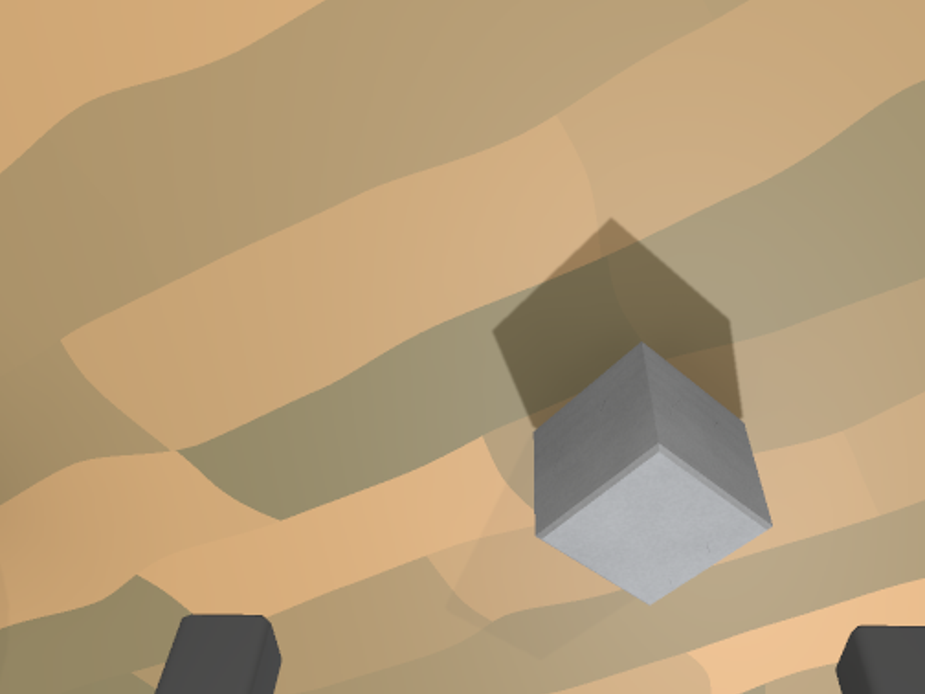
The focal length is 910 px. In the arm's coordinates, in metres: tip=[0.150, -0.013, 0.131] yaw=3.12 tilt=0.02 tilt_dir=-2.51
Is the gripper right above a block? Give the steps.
Block: at (646, 478)
Going straight down, the gripper lands at: (545, 245)
Gap right in the image ≈ 0.019 m
Gap up in the image ≈ -0.030 m
Image right, in the arm's axes = (cos(yaw), sin(yaw)) = (cos(3.12), sin(3.12)) = (-1.000, 0.022)
Image up, in the arm's axes = (-sin(yaw), cos(yaw)) = (-0.022, -1.000)
Move = gap right * image right + gap up * image up = 0.019 * (-1.000, 0.022) + (-0.030) * (-0.022, -1.000) = (-0.018, 0.030) m
New position = tip + move = (0.150, -0.013) + (-0.018, 0.030) = (0.132, 0.017) m
Distance to move = sqrt((-0.018)^2 + 0.030^2) = 0.035 m
Lined up (within 0.02 m)? 0.035 >= 0.02, so no
